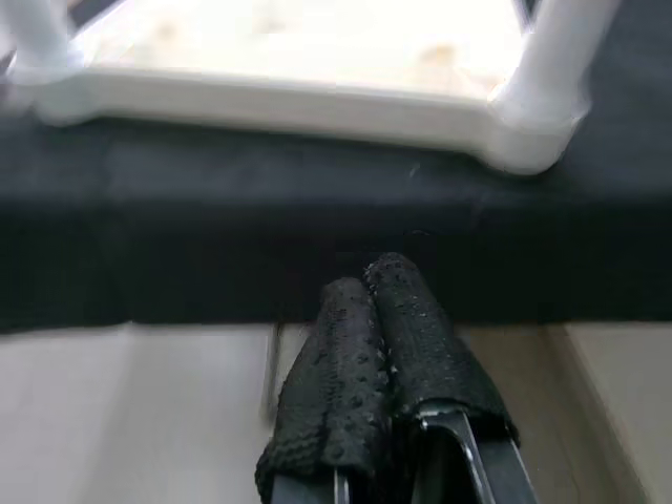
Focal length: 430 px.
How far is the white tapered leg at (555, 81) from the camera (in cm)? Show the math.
Physical span ~ 4.7 cm
Endpoints: (519, 64), (587, 96)
Span in pixels = sqrt((587 - 519)**2 + (96 - 64)**2) = 75 px
Depth = focal length * physical span / span in pixels = 430 * 4.7 / 75 = 26.9 cm
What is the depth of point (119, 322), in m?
0.344
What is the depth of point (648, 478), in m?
0.727
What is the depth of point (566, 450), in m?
0.816
